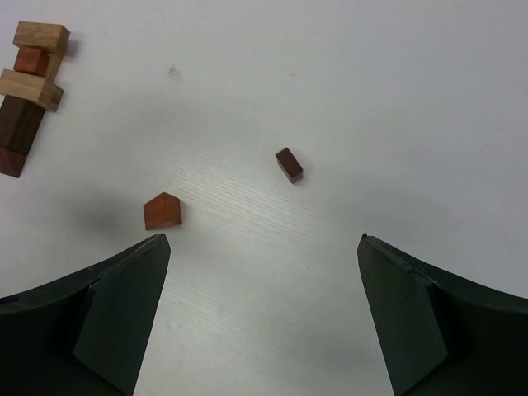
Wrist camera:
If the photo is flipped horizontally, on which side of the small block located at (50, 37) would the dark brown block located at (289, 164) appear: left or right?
left
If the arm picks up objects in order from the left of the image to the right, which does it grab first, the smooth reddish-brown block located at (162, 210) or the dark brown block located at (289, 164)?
the smooth reddish-brown block
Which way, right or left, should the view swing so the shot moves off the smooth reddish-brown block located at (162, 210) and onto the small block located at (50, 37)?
left
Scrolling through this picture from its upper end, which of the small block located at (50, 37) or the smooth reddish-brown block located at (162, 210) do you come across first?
the small block
